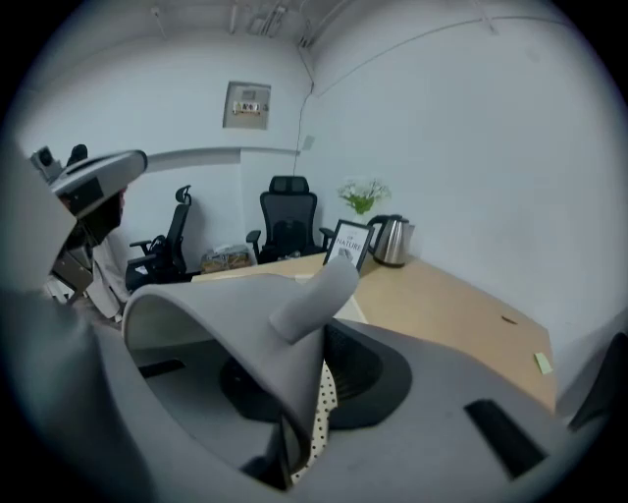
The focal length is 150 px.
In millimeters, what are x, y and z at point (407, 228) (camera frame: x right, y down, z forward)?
(395, -92, 574)

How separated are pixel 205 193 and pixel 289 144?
1.060 m

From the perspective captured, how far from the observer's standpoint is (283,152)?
1.460m

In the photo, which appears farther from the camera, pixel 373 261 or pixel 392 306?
pixel 373 261

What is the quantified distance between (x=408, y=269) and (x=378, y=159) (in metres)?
0.689

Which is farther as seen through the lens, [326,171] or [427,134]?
[326,171]

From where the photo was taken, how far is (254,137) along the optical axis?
125.3 cm

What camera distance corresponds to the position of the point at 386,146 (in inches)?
29.06

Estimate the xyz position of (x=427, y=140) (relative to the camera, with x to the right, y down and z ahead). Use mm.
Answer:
(550, -537, 528)

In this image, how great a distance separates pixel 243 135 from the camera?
1.197 meters

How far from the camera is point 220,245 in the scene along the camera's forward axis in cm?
160.6

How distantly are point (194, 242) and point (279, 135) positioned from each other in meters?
1.534

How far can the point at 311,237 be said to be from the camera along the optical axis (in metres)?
1.474

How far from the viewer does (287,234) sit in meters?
1.400

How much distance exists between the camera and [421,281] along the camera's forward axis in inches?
20.57

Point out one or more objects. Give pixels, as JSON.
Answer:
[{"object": "basket", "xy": [320, 413]}]

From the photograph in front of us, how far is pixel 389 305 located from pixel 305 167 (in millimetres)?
1640

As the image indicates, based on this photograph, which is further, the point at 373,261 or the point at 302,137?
the point at 302,137
